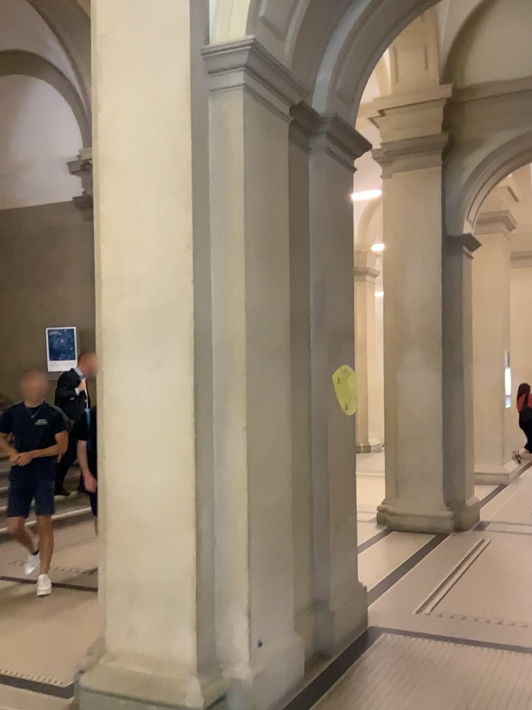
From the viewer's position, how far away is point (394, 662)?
4.28m

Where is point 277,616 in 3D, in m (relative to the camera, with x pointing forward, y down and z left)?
(3.81, 1.34, -0.06)

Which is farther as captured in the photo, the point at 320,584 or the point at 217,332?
the point at 320,584

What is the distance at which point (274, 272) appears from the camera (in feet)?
12.9

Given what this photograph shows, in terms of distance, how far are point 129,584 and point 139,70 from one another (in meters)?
2.47

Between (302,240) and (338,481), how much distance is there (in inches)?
59.0

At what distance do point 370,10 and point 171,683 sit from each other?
153 inches

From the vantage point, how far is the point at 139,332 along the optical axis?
142 inches

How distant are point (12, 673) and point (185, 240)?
8.57 feet

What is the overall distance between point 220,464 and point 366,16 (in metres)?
2.85

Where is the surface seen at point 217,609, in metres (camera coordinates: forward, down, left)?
(3.57, 1.22, 0.23)

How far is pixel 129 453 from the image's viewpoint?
3.62 m

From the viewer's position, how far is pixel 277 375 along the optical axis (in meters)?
3.89

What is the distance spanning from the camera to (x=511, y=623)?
481cm

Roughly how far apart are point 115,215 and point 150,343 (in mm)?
668

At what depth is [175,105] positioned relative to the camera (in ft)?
11.7

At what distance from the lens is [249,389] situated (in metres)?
3.74

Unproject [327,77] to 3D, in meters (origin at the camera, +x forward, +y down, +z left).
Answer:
(4.55, -1.65, -0.37)

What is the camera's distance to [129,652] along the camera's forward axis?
3.58 metres
